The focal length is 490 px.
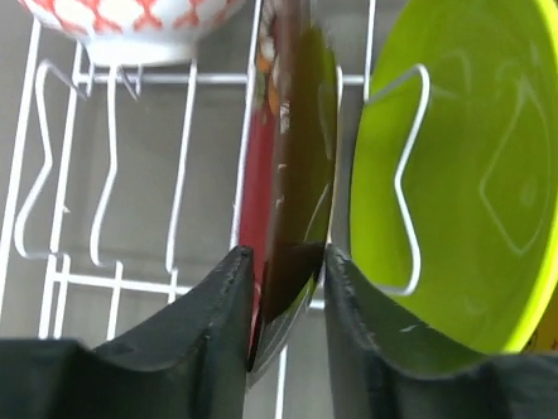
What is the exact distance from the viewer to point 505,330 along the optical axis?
0.126 m

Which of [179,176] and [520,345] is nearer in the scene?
[520,345]

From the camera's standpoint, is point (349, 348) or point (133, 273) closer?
point (349, 348)

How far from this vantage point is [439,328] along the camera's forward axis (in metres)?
0.164

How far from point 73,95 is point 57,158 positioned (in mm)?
40

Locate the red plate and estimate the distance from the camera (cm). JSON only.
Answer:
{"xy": [284, 144], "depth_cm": 13.1}

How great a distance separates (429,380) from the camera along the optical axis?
43mm

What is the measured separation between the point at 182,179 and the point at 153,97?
0.053 meters

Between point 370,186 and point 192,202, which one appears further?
point 192,202

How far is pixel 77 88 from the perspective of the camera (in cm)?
29.4

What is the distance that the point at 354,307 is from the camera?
97mm

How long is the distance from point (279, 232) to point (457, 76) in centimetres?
9.8

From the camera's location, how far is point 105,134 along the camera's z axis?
0.292 metres

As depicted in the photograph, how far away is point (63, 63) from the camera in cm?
30.4

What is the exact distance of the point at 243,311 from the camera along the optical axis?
0.118 meters

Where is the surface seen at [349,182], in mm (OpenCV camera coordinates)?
(36, -14, 256)

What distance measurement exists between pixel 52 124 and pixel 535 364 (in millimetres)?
317

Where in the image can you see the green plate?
[480, 169]

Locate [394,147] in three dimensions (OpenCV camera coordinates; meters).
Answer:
(0.052, -0.028, 0.221)
